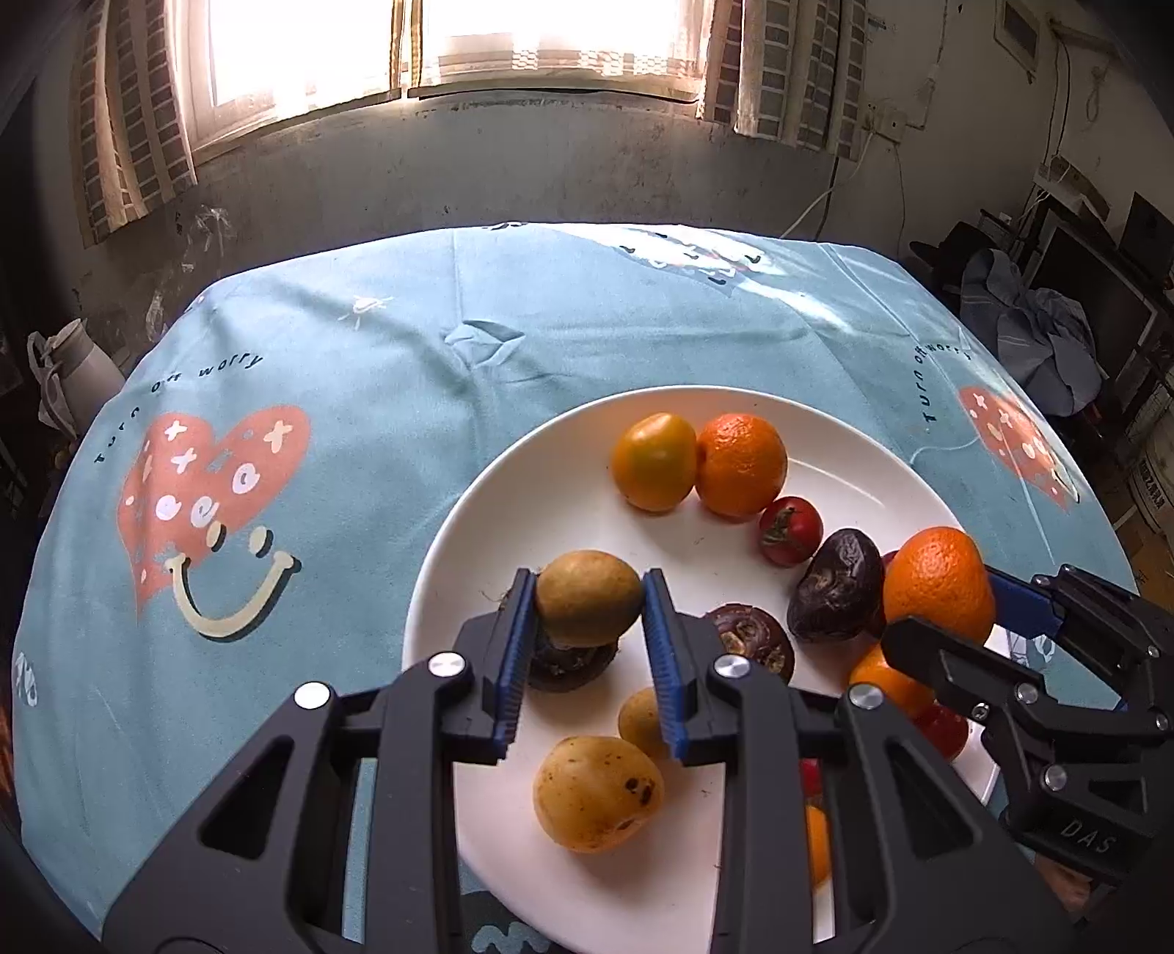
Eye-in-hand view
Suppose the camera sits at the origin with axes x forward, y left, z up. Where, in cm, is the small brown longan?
[10.9, 0.0, -3.2]
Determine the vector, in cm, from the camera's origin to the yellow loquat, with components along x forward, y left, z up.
[9.9, -0.3, -8.9]
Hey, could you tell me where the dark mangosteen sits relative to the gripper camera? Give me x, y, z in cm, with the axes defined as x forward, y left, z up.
[13.8, 0.7, -6.6]
